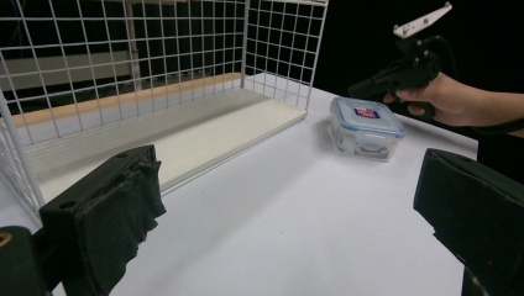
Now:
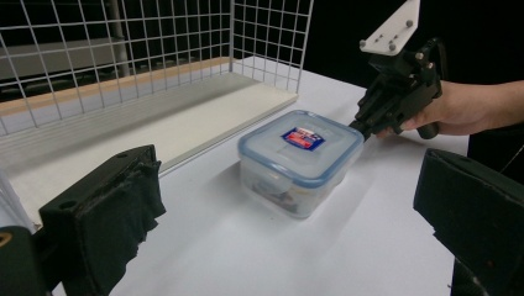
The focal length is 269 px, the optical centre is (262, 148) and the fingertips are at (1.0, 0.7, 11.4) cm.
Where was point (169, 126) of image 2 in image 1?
[184, 139]
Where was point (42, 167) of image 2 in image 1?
[64, 176]
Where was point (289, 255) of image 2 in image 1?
[297, 263]
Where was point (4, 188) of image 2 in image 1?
[34, 193]
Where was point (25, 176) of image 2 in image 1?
[48, 185]
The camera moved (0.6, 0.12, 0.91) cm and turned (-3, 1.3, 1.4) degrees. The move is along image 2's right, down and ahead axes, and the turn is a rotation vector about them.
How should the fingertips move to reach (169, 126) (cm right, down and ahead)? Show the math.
In image 1: (184, 139)
Lens distortion: small
Corrected for the turn = (184, 139) rotated by (3, -1.3, -1.4) degrees = (177, 127)
Shift in x = 177 - 169 = 8 px, too small to triangulate
Depth by eye: about 33.8 cm
Right of the camera = (x - centre x) * depth / focal length = (169 - 262) * 33.8 / 269 = -11.7 cm
Down from the camera = (y - centre y) * depth / focal length = (126 - 148) * 33.8 / 269 = -2.8 cm
From the fingertips = (right, down, depth) - fingertips = (-11.7, -2.8, 33.8) - (1.0, 0.7, 11.4) = (-12.7, -3.5, 22.4) cm
Would the fingertips close on that exact spot? no
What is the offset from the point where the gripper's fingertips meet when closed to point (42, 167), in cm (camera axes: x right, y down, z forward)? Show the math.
In image 1: (64, 176)
Lens distortion: small
Corrected for the turn = (64, 176) rotated by (3, -1.3, -1.4) degrees = (56, 167)
Shift in x = 56 - 42 = 14 px
Pixels from centre = 56 - 262 = -206 px
Depth = (focal length * move right - pixels from centre * move ahead) / shift = (269 * 0.6 - (-206) * 0.91) / 14 = (161.4 - (-187.46)) / 14 = 348.86 / 14 = 24.9 cm
Right of the camera: about -20.6 cm
Down from the camera: about 1.8 cm
From the fingertips = (right, down, depth) - fingertips = (-20.6, 1.8, 24.9) - (1.0, 0.7, 11.4) = (-21.6, 1.1, 13.5) cm
Would the fingertips close on that exact spot? no
